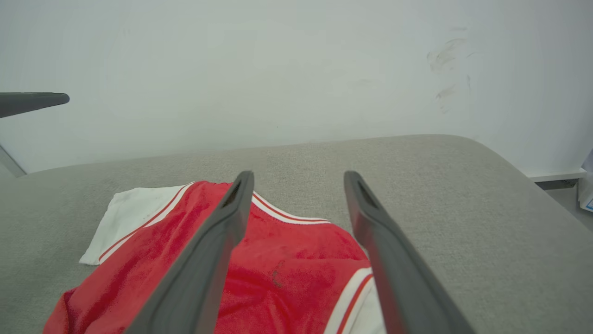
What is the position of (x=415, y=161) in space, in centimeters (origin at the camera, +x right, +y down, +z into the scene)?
(19.6, -0.4, 36.5)

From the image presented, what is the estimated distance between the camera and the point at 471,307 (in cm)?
18.6

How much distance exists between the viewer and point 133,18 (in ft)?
1.65

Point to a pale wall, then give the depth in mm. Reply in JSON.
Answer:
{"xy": [278, 69], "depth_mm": 553}

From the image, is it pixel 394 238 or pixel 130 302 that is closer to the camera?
pixel 394 238

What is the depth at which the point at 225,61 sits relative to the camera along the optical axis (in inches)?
21.55

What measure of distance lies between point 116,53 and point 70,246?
1.590 ft

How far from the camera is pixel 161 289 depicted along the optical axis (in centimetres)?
5.7

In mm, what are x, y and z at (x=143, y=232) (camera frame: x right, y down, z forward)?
(-183, 83, 269)

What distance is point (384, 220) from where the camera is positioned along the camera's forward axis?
0.08m

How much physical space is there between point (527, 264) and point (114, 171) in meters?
0.66

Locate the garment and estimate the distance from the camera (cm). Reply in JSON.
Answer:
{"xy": [287, 269], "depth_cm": 19.2}

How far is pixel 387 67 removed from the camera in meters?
0.54

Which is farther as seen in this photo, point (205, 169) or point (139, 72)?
point (139, 72)

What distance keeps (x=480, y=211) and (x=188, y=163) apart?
47.6 cm

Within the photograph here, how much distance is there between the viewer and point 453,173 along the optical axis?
332 mm

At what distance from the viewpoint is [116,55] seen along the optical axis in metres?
0.55

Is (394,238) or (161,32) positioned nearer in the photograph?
(394,238)

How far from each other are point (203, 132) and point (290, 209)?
46.7 cm
